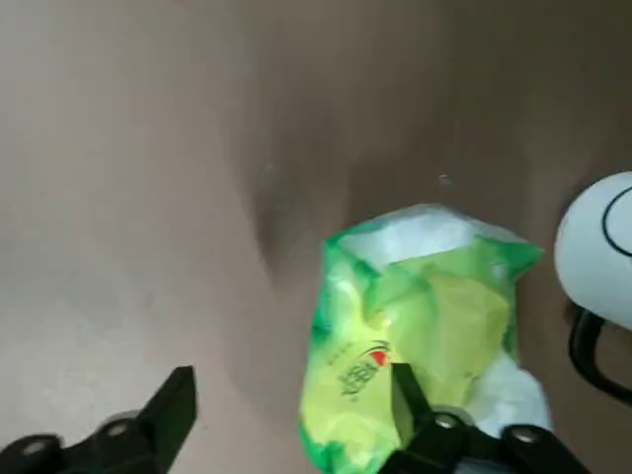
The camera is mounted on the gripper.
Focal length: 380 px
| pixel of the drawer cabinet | Not in the image |
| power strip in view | No |
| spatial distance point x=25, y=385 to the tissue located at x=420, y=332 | 0.203 meters |
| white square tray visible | No |
